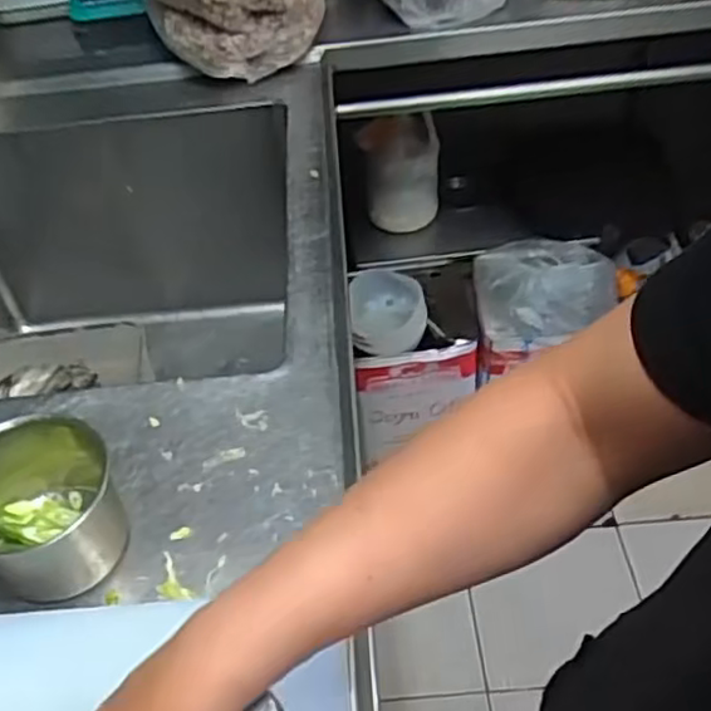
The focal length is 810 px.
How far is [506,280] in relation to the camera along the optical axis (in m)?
1.44

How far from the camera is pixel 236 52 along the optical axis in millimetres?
1082

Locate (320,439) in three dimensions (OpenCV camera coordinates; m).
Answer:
(-0.029, 0.071, 0.683)

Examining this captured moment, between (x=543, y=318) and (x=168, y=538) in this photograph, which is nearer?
(x=168, y=538)

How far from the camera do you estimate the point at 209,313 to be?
51.05 inches

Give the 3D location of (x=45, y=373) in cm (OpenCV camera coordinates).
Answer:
(-43.5, 2.6, 112.4)

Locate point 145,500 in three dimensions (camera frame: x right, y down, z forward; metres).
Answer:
(-0.172, 0.119, 0.652)

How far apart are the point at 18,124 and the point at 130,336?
353 mm

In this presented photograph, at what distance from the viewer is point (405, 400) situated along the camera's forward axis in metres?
1.48

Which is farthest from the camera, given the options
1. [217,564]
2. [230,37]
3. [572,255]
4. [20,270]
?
[572,255]

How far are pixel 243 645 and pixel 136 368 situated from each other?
33.47 inches

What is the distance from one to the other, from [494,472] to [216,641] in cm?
15.5

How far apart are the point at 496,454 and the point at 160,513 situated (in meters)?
0.34

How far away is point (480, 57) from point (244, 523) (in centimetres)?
86.0

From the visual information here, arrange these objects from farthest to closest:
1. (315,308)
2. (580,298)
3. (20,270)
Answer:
(580,298) > (20,270) > (315,308)

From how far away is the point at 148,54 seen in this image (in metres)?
1.16

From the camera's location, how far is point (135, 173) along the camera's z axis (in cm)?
112.8

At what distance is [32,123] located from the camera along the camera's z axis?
1.20 metres

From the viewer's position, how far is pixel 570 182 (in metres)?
1.56

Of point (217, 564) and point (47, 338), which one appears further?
point (47, 338)

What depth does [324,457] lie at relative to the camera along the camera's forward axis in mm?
670

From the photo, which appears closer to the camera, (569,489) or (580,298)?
(569,489)

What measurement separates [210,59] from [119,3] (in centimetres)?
29.5
